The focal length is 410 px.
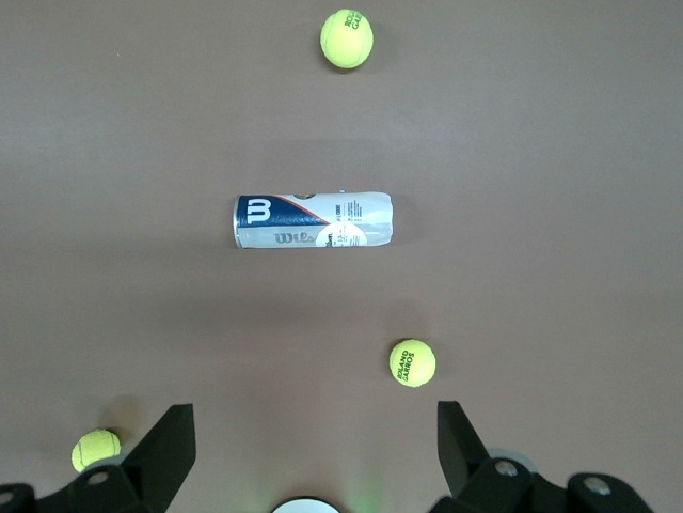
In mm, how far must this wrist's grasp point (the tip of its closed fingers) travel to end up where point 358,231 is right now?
399

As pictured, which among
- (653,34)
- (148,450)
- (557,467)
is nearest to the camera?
(148,450)

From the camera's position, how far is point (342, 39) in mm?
513

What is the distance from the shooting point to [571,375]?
65.7 cm

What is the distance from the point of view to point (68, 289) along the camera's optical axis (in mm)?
638

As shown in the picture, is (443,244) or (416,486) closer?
(443,244)

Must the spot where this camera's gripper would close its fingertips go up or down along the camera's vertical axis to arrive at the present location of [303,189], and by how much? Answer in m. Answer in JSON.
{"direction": "up", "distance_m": 0.160}

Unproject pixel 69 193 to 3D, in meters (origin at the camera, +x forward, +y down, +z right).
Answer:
(0.610, -0.096, -0.409)

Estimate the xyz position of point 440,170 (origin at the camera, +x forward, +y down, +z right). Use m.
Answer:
(0.599, -0.127, 0.140)

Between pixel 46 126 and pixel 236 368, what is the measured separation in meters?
0.453

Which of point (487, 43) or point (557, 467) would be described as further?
point (557, 467)

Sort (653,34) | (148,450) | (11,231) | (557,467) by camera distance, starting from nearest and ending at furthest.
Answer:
1. (148,450)
2. (653,34)
3. (11,231)
4. (557,467)

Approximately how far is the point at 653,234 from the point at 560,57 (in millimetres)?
296

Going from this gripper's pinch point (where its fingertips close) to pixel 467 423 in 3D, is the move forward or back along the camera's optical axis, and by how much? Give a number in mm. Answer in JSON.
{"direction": "back", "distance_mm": 34}

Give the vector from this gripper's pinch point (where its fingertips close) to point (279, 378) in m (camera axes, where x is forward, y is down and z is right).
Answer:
(0.499, 0.134, -0.094)

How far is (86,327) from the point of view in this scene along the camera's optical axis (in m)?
0.650

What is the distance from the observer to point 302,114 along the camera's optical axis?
587mm

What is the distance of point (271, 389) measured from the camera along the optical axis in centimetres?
66.7

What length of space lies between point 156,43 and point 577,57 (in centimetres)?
58.6

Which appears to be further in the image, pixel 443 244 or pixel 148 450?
pixel 443 244

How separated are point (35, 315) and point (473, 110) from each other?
0.737 metres

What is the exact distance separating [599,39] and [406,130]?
290 mm

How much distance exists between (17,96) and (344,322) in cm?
57.4

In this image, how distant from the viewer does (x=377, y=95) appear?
58.1 centimetres

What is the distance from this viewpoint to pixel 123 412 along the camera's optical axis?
677 mm

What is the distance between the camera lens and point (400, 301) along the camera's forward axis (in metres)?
0.637

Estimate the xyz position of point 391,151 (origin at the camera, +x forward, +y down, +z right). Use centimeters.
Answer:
(59.5, -15.4, 6.8)
